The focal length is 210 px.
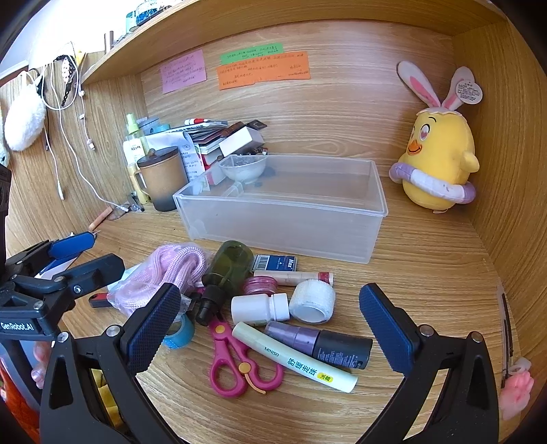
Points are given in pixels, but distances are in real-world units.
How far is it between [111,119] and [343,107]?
0.56m

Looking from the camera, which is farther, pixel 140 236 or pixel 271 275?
pixel 140 236

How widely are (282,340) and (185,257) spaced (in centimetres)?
13.6

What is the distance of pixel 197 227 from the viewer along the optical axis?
0.944ft

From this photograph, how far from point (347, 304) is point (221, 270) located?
12.9 centimetres

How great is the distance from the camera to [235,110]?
0.43m

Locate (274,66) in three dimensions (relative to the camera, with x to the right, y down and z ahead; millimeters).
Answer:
(9, -333, 345)

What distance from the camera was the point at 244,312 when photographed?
0.558 feet

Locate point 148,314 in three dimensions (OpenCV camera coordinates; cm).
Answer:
(-5.2, 3.8, 7.5)

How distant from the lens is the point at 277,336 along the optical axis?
15.4 cm

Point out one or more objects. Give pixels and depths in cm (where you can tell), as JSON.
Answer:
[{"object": "dark green spray bottle", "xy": [226, 273], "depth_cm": 20.0}, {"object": "pink jar", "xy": [259, 285], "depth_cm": 19.3}, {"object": "yellow plush chick", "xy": [438, 160], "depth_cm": 22.0}, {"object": "white pill bottle", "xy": [259, 309], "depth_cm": 17.1}, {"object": "pale MINISO tube", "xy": [294, 359], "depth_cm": 13.4}, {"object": "clear plastic bin", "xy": [283, 218]}]

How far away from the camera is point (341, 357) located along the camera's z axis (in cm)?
12.8

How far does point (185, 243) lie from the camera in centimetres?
29.9

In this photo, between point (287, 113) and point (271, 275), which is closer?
point (271, 275)

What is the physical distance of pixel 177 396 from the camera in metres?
0.12

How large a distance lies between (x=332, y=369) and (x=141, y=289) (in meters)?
0.18

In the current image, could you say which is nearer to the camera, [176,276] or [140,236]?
[176,276]

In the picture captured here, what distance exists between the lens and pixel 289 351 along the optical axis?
13.9 cm
